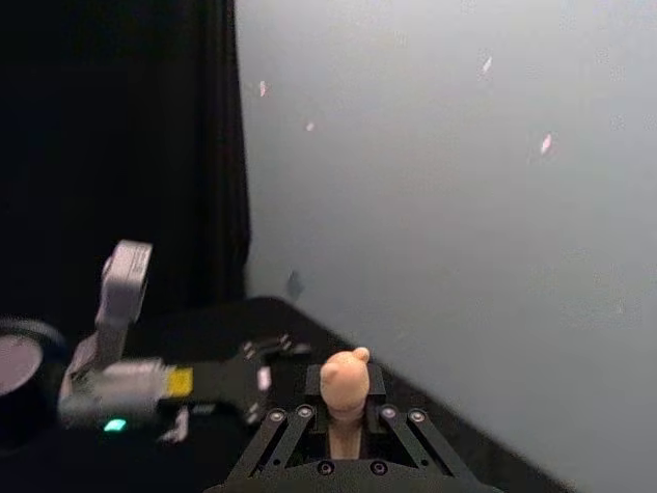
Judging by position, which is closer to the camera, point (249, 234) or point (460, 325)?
point (460, 325)

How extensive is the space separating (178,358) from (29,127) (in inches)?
21.28

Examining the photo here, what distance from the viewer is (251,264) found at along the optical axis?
102.5 cm

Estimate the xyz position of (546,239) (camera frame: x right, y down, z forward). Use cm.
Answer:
(23.2, -0.8, 43.5)

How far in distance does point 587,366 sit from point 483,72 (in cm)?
33.8

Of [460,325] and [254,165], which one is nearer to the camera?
[460,325]

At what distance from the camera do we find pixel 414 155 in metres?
0.562

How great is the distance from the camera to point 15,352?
0.324m

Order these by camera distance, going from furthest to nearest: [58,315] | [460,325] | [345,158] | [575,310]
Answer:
[58,315] → [345,158] → [460,325] → [575,310]

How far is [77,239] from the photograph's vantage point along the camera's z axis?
860mm

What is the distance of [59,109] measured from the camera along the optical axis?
2.607 ft

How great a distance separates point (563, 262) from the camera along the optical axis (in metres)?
0.424

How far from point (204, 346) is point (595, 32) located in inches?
26.55

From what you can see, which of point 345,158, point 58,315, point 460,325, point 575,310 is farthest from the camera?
point 58,315

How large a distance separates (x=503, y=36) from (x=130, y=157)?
75.8 centimetres

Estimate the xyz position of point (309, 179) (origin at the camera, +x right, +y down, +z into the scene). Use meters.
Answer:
(-0.035, -0.127, 0.768)

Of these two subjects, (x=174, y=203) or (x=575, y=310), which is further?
(x=174, y=203)

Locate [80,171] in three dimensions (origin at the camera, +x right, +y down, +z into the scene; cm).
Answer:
(-51.3, -15.5, 83.4)

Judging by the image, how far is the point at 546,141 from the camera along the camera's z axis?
421 mm

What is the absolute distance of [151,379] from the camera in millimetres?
352

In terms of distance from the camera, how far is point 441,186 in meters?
0.534

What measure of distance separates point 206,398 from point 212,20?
0.834 meters

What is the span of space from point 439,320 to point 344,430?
1.478 ft
